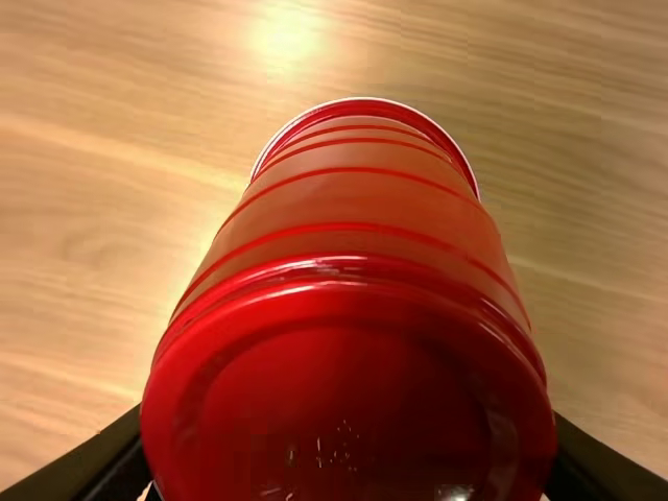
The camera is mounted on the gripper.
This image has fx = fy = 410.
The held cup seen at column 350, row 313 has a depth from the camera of 2.0 inches.
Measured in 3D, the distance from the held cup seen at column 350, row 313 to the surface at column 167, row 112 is 10.2 inches.
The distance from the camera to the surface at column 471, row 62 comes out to 10.2 inches.
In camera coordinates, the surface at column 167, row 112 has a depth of 10.4 inches.
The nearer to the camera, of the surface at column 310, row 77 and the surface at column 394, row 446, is the surface at column 394, row 446.
